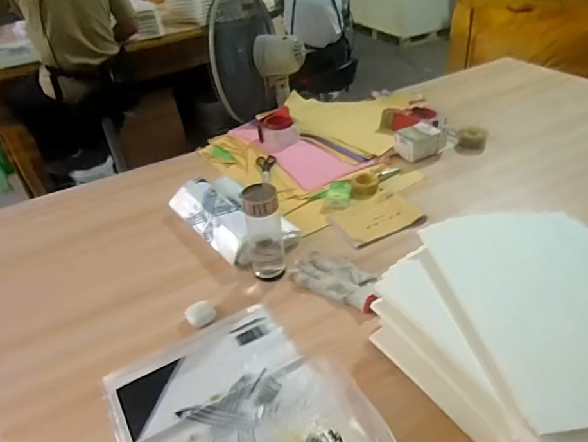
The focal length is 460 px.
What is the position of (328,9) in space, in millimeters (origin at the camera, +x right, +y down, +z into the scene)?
(181, -1093, 2394)

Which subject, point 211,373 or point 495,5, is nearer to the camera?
point 211,373

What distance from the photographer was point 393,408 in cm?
66.7

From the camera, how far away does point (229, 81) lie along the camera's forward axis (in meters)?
1.545

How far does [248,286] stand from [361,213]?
12.35 inches

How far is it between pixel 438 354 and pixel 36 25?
1959 mm

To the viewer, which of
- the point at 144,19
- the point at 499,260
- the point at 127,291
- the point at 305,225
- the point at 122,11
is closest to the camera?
the point at 499,260

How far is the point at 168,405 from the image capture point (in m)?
0.703

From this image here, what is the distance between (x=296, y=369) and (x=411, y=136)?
27.29 inches

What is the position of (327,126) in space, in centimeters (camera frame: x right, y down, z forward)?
(10.4, -28.9, 142.2)

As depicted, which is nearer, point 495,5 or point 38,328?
point 38,328

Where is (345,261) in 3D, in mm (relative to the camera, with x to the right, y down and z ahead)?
(100, 80, 906)

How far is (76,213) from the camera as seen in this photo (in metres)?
1.400

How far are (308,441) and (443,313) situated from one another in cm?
26.3

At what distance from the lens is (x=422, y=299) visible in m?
0.672

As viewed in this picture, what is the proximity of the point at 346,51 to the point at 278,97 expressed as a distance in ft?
3.744

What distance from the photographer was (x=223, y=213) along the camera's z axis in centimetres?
100.0

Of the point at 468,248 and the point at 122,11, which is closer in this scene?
the point at 468,248

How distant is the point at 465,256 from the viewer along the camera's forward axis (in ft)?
2.388

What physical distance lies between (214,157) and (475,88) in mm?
937

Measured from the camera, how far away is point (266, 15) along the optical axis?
5.128 ft

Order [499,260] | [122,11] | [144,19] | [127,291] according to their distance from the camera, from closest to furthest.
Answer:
[499,260], [127,291], [122,11], [144,19]

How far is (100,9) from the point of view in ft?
6.324
